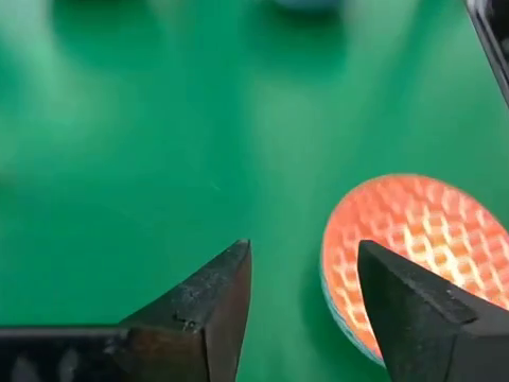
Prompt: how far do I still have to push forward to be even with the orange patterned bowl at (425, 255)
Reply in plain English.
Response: Measured along the approach axis, the fingertips are short of the orange patterned bowl at (425, 255) by 11.2 centimeters.

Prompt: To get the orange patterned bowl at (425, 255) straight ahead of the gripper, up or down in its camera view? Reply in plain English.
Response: In the gripper's camera frame, the direction toward the orange patterned bowl at (425, 255) is down.

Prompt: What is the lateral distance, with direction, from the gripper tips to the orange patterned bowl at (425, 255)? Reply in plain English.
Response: The lateral shift required before the jaws line up with the orange patterned bowl at (425, 255) is 9.4 centimeters right.

